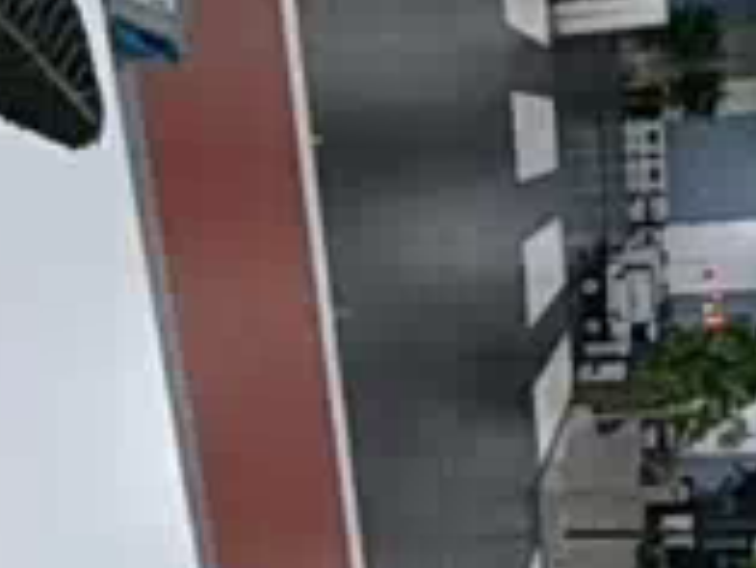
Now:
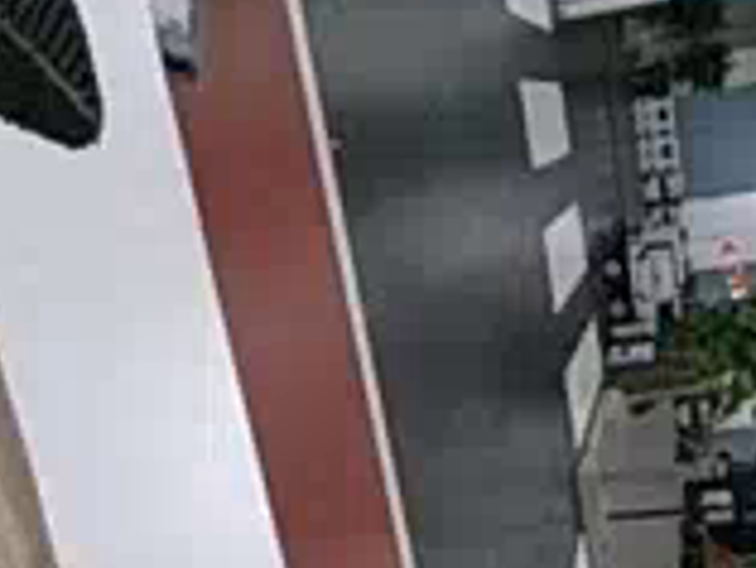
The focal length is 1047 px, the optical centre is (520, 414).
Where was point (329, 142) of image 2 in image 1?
[312, 138]
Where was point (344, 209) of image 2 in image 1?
[321, 207]
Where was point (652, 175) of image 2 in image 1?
[637, 197]
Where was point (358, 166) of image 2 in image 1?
[339, 165]
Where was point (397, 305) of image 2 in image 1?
[368, 308]
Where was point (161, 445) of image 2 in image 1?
[73, 449]
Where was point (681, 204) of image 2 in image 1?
[664, 228]
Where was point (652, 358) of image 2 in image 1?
[623, 378]
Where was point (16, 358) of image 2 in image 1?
out of view
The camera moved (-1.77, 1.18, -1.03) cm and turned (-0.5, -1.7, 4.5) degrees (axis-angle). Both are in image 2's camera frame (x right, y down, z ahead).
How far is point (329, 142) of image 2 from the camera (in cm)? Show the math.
Same point in image 1: (312, 138)
Lens distortion: small
Without the rotation = (312, 138) rotated by (0.5, 1.7, -4.5) degrees = (322, 146)
Disparity in x = 322 - 329 = -7 px, too small to triangulate
Estimated depth ~ 315.0 cm
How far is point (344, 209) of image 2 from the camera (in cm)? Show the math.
Same point in image 1: (321, 207)
Lens distortion: small
Without the rotation = (321, 207) rotated by (0.5, 1.7, -4.5) degrees = (337, 214)
Disparity in x = 337 - 344 = -7 px, too small to triangulate
Estimated depth ~ 321.2 cm
